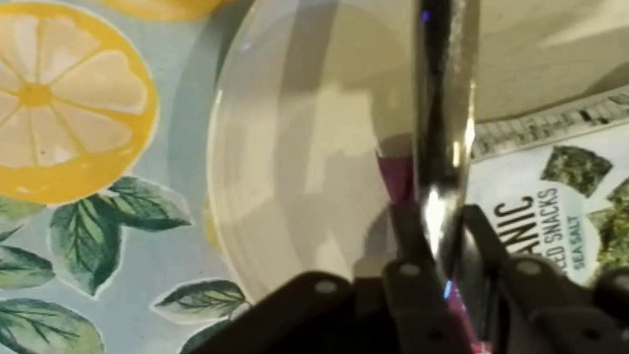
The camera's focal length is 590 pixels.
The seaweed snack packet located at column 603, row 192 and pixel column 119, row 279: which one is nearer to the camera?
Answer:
The seaweed snack packet located at column 603, row 192
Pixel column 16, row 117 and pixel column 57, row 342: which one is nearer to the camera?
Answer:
Pixel column 16, row 117
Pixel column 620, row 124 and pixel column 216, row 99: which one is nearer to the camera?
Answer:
Pixel column 620, row 124
